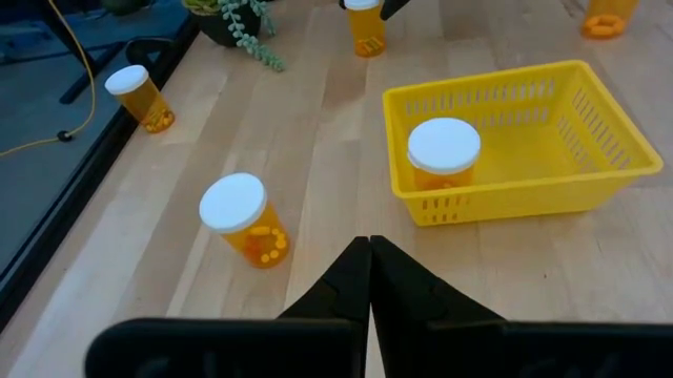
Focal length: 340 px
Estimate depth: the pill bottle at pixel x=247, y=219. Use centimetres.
21.5 centimetres
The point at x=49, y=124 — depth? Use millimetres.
2146 millimetres
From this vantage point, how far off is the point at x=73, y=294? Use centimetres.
28.4 centimetres
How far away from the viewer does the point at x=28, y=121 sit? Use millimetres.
2224 millimetres
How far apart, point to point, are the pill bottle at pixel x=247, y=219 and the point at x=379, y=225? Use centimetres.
10.5 centimetres
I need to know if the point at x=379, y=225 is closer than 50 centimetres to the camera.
yes
